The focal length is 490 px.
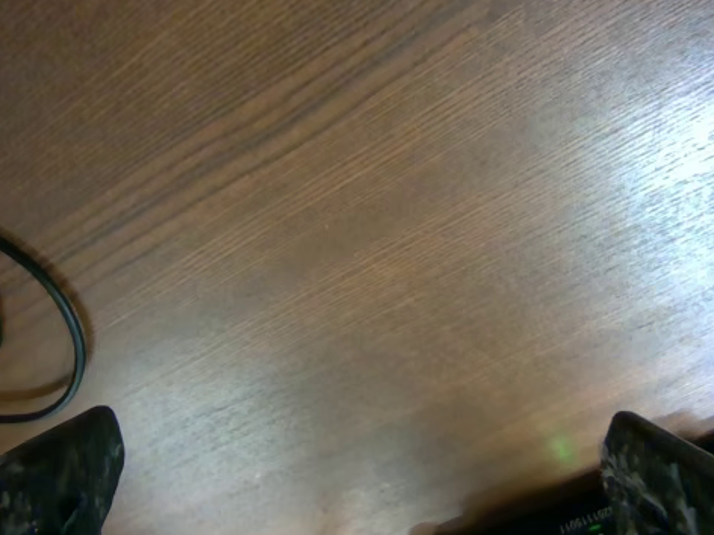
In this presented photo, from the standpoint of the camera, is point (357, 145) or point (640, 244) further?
point (640, 244)

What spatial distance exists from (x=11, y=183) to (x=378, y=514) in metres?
0.32

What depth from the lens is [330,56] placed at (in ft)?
0.69

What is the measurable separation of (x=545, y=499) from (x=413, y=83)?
0.32 meters

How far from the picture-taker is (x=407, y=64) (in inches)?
8.29

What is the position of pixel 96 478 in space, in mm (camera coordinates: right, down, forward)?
(-47, 38, 88)

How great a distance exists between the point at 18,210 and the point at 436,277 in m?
0.21

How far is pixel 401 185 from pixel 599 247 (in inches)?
4.39

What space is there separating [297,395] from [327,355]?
0.04 metres

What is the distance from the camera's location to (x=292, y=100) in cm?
21.8

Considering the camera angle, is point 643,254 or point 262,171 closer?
point 262,171

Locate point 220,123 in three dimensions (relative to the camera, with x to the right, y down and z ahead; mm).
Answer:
(-62, -66, 223)

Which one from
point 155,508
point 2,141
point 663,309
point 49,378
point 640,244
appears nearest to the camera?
point 2,141

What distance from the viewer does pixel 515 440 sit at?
0.33 metres

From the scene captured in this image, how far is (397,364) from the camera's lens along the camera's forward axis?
0.29 m

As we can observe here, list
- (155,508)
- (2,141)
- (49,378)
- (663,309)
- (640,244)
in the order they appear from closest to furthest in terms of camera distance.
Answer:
(2,141) < (640,244) < (663,309) < (49,378) < (155,508)

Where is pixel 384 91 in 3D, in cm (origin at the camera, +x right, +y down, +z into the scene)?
(1.2, -7.8, 21.6)

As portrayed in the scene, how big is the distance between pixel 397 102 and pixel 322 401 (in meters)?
0.19

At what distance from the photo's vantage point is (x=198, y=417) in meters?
0.32

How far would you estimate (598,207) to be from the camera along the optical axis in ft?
0.80

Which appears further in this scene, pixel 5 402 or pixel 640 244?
pixel 5 402

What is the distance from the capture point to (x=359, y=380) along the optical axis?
11.86 inches

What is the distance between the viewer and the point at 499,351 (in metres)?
0.29
